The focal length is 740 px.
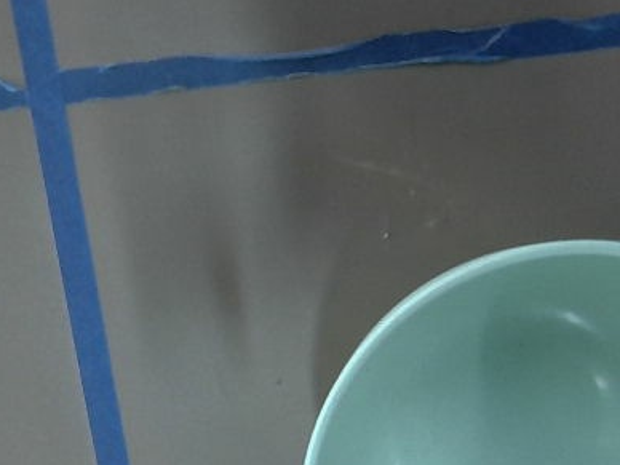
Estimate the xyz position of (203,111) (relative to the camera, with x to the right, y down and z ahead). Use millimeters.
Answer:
(-31, -35, 220)

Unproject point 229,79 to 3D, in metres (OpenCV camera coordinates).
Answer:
(-0.023, -0.045, 0.218)

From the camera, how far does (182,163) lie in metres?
0.222

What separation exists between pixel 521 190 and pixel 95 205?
0.420ft

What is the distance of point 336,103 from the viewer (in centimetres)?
21.9

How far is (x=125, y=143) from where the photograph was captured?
8.71 inches

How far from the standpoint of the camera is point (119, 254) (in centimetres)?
22.6

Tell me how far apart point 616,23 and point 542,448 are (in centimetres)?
13.1

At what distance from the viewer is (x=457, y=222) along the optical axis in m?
0.224

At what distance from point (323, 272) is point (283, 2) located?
0.262ft

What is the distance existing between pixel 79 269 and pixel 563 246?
0.461 ft

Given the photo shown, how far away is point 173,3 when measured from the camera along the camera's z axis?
0.707 ft

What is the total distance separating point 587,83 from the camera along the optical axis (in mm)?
218

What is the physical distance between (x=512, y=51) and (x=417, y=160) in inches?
1.64

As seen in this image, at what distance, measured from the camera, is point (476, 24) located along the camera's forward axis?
0.215 metres

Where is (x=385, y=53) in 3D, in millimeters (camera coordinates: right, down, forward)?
(22, -52, 217)

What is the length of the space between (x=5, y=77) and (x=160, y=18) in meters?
0.048

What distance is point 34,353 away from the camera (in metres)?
0.231
